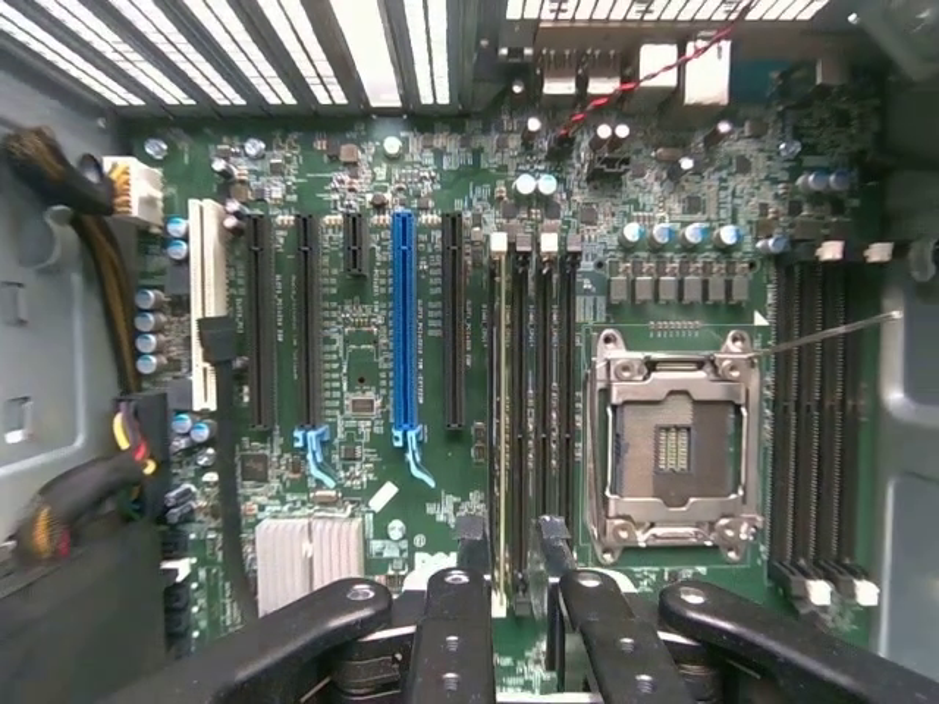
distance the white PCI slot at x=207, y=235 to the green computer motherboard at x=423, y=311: 92 mm
